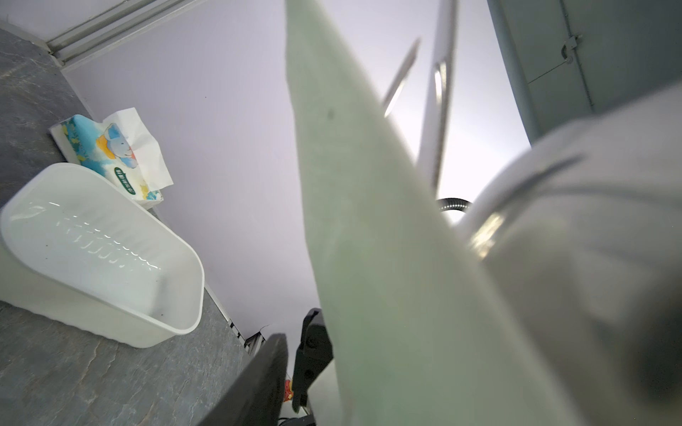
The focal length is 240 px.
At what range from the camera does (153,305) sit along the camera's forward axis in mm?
383

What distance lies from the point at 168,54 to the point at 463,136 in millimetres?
746

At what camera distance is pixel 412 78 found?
62.4 centimetres

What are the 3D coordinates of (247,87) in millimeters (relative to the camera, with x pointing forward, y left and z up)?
(566, 230, 269)

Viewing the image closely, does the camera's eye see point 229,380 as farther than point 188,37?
No

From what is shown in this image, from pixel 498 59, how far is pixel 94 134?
0.90m

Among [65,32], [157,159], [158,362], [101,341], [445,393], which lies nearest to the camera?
[445,393]

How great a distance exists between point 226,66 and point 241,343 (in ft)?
1.97

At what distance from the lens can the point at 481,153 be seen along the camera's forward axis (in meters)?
0.69

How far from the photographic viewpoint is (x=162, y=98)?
0.54 metres

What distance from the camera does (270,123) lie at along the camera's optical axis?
585mm

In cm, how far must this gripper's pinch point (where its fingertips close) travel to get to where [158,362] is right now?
40.3

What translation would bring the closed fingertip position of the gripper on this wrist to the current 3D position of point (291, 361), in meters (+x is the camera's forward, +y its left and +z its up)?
(0.588, 0.150, -0.355)

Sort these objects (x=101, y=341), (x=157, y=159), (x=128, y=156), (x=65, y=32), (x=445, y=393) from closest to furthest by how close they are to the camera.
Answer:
(x=445, y=393) → (x=101, y=341) → (x=128, y=156) → (x=157, y=159) → (x=65, y=32)

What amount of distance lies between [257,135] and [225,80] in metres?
0.13

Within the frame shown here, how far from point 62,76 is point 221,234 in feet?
1.28

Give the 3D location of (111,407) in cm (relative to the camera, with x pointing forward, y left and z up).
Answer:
(27.2, 26.6, -21.0)

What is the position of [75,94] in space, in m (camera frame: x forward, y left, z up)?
(0.447, 0.504, 0.201)

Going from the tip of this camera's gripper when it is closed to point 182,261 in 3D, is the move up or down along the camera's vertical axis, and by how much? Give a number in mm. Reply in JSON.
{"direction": "down", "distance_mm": 36}

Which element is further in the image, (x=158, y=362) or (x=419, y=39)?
(x=419, y=39)

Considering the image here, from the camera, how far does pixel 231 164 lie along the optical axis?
58.4 centimetres

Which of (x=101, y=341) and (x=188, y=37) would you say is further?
(x=188, y=37)

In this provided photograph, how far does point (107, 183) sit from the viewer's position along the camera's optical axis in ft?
1.09

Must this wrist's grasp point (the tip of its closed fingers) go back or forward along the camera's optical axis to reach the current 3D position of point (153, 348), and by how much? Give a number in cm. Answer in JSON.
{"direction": "forward", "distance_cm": 25.8}

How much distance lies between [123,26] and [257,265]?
1.826 ft

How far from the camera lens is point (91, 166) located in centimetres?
35.9

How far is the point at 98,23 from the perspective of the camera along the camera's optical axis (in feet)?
1.56
